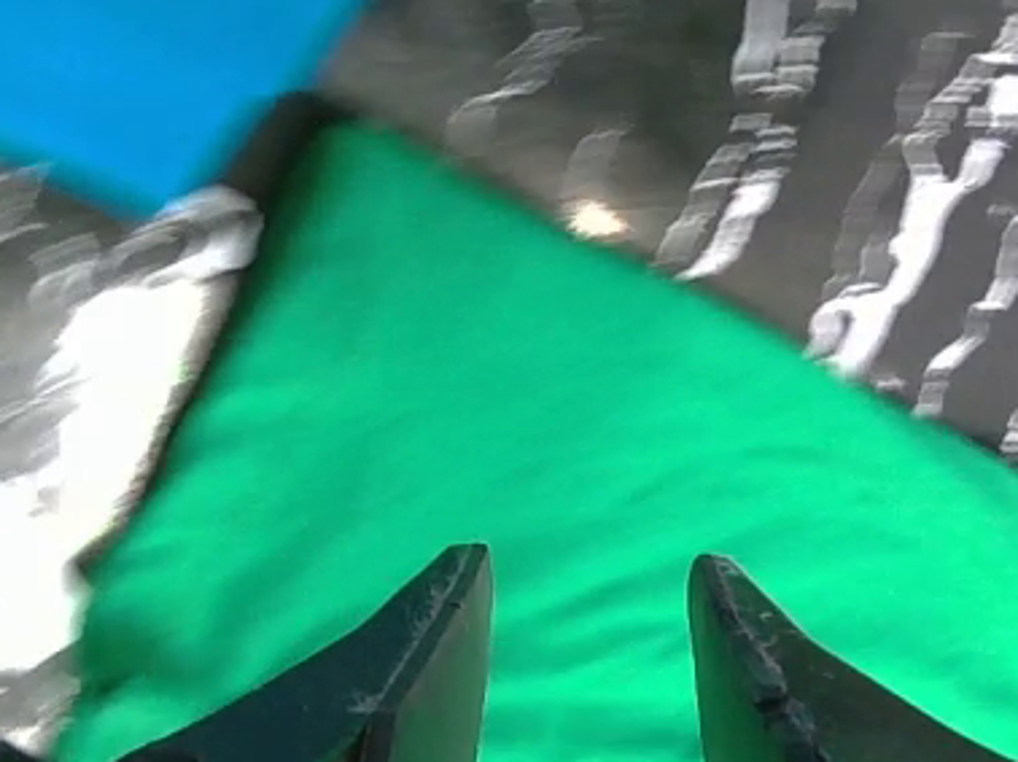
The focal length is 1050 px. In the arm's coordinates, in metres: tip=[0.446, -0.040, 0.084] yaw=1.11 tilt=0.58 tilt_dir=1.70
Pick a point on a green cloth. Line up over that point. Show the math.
Green cloth: pixel (440, 372)
Going straight down, the gripper lands at: (421, 366)
Error right in the image ≈ 0.004 m
Error up in the image ≈ -0.001 m
Image right, in the arm's axes = (cos(yaw), sin(yaw)) = (cos(1.11), sin(1.11)) = (0.445, 0.896)
Image up, in the arm's axes = (-sin(yaw), cos(yaw)) = (-0.896, 0.445)
Move = error right × image right + error up × image up = 0.004 × (0.445, 0.896) + (-0.001) × (-0.896, 0.445) = (0.003, 0.003) m
Goal = tip + move = (0.446, -0.040) + (0.003, 0.003) = (0.449, -0.037) m
Length of the move = √(0.003² + 0.003²) = 0.004 m
Lined up to begin with (within 0.02 m)? 0.004 < 0.02, so yes
